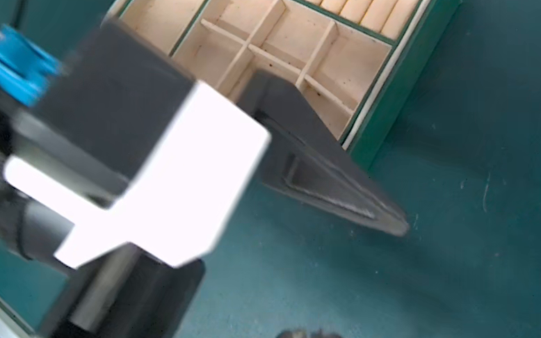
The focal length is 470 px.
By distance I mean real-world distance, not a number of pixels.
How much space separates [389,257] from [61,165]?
0.255 m

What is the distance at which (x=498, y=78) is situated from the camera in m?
0.328

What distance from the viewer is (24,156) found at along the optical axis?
4.48 inches

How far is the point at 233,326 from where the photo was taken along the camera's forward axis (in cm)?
34.7

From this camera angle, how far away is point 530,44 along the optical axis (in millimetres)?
326

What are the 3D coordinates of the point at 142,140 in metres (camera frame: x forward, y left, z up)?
(0.109, 0.029, 0.007)

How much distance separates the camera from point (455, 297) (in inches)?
12.03

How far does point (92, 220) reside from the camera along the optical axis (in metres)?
0.117

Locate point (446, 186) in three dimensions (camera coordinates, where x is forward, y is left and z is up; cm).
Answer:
(32.2, -12.3, -0.9)

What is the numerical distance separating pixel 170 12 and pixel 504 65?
0.858ft

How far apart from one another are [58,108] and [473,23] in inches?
12.81

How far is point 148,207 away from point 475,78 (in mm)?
296

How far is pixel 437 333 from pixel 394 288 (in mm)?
35

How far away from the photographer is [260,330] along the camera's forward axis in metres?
0.340

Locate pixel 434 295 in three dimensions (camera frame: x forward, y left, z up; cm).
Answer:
(31.0, -10.7, -7.4)

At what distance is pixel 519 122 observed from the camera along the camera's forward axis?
317 millimetres

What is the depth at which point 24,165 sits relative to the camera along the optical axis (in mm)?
116

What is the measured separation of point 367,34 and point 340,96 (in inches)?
1.69
